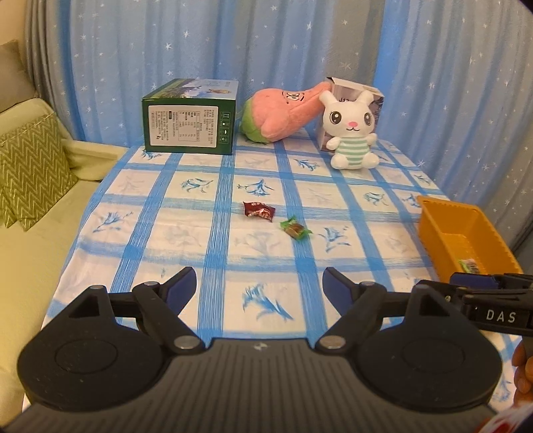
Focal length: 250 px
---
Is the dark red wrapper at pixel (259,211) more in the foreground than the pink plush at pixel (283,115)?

yes

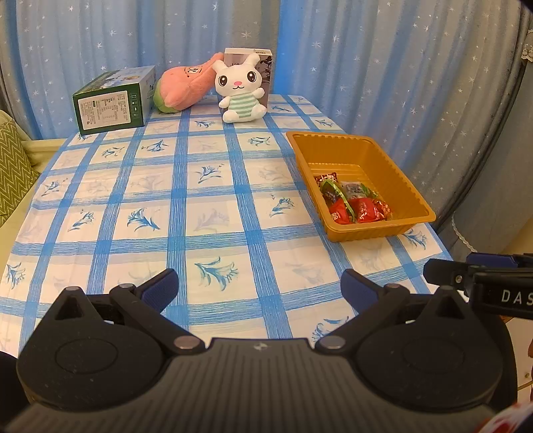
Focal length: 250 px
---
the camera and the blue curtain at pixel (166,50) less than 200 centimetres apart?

yes

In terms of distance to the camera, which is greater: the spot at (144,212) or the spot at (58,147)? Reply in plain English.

The spot at (58,147) is more distant.

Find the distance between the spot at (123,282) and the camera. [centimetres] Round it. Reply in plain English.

It's 30 centimetres away.

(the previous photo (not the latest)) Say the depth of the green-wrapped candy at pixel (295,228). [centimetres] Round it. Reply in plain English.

Roughly 38 centimetres from the viewpoint.

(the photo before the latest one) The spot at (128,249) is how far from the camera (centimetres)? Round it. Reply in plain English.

Around 32 centimetres.

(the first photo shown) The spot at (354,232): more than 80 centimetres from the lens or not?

no

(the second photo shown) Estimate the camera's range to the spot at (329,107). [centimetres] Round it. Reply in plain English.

About 92 centimetres.

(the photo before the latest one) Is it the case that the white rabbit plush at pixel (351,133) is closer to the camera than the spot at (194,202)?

no

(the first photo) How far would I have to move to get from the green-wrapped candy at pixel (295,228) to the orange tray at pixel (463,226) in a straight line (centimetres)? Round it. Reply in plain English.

Looks like 40 centimetres.

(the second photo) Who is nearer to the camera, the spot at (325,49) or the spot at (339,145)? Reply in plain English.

I'd say the spot at (339,145).

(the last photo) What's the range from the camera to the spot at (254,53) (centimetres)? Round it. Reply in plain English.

The depth is 59 centimetres.

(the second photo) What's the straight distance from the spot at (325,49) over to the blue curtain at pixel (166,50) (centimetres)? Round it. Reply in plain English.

Around 60 centimetres.

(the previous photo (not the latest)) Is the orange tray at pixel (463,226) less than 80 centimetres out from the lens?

yes

